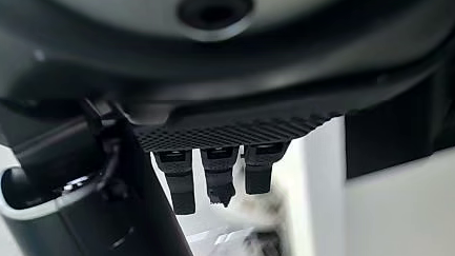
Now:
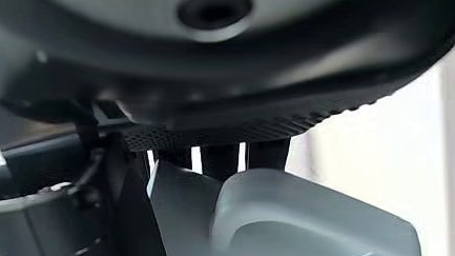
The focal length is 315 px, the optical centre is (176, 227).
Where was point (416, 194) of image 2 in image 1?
out of view
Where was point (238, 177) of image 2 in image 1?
moved
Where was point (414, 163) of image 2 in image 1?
out of view
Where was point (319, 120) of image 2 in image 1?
on the gripper
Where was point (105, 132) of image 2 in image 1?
on the gripper
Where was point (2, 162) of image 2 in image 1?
on the gripper
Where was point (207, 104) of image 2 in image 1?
on the gripper
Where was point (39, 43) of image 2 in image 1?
on the gripper
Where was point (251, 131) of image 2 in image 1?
on the gripper
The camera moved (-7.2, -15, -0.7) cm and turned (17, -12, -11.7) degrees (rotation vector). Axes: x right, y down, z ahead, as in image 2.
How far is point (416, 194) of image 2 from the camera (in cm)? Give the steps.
Same point in image 1: out of view, so can't triangulate
Estimated depth ≈ 30.7 cm
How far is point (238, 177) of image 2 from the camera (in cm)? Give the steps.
Same point in image 1: it moved, so can't triangulate
Estimated depth ≈ 9.5 cm
